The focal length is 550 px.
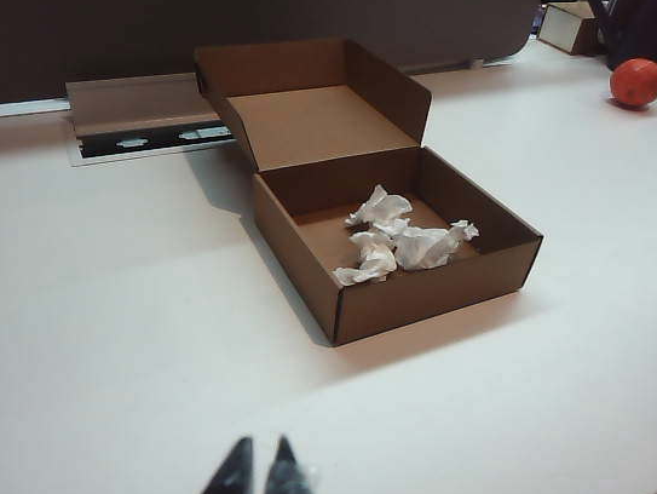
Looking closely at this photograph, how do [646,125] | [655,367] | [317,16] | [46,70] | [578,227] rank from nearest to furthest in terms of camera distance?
1. [655,367]
2. [578,227]
3. [46,70]
4. [317,16]
5. [646,125]

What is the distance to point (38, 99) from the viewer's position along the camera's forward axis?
0.696 meters

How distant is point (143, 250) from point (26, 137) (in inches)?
10.93

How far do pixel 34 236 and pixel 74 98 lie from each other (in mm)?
243

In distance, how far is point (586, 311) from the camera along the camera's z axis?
508mm

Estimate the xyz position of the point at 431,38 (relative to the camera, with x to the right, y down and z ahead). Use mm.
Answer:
(169, -343, 903)

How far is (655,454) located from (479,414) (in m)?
0.123

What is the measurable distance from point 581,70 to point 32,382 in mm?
1036

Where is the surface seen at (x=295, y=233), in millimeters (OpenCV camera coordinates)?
(-28, -12, 464)

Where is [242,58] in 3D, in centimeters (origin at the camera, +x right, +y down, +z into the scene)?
(-10.4, -22.8, 66.1)

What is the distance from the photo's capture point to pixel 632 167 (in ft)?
2.445

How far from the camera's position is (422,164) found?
619mm

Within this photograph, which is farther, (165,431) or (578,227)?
(578,227)

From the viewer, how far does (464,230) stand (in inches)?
20.01

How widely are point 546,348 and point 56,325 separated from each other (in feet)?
1.320

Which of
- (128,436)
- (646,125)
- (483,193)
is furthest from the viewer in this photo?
(646,125)

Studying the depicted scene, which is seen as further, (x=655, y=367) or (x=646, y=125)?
(x=646, y=125)

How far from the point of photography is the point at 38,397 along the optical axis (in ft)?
1.266

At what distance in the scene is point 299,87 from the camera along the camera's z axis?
27.90 inches

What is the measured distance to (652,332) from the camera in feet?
1.626

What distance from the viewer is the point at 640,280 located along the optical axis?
0.552m

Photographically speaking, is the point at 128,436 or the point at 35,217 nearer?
the point at 128,436

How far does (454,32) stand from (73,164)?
0.637 meters
